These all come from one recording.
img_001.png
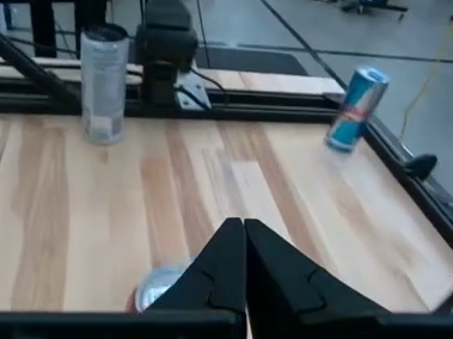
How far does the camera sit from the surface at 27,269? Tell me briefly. About 377 millimeters from the camera.
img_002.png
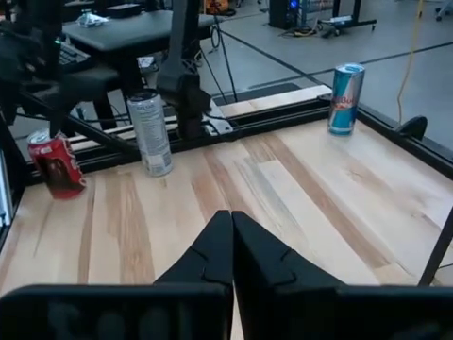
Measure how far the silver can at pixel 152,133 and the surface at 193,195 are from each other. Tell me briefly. About 129 millimeters apart.
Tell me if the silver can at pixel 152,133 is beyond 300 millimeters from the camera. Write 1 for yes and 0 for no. 1
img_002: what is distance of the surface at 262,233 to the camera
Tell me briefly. The surface at 262,233 sits about 87 millimeters away.
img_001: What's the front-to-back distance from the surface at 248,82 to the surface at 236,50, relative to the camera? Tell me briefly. Around 2246 millimeters, I think.
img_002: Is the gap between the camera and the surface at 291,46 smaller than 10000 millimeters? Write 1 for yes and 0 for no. 1
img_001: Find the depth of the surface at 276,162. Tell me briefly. 596 millimeters, roughly.
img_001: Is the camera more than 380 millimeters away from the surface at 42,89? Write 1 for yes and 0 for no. 1
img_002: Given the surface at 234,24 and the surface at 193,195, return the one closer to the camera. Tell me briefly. Should be the surface at 193,195.
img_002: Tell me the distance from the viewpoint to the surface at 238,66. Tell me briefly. 3708 millimeters from the camera.
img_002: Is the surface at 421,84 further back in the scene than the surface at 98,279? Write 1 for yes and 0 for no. 1
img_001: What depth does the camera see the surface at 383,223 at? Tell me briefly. That's 541 millimeters.
